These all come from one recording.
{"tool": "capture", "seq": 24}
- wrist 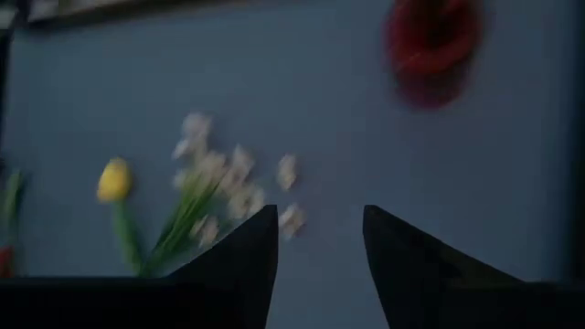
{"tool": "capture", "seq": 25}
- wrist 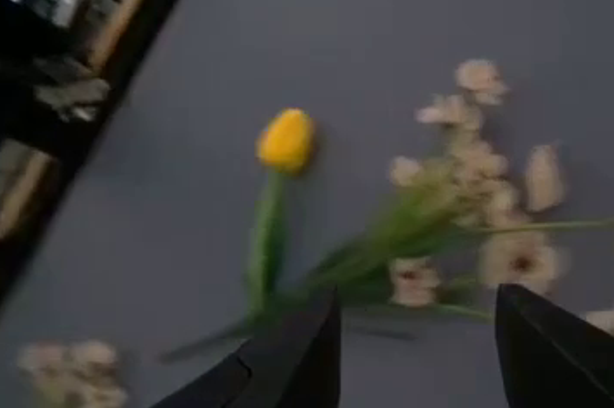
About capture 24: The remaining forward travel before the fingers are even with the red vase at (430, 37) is 0.10 m.
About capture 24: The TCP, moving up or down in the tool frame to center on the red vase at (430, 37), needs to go 0.07 m up.
